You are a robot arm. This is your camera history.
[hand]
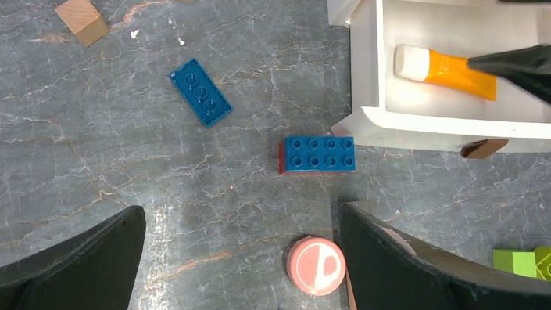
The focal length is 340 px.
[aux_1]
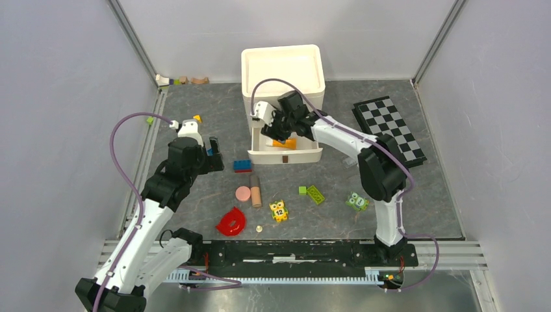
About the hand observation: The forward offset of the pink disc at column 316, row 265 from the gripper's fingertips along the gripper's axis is 2.1 inches.
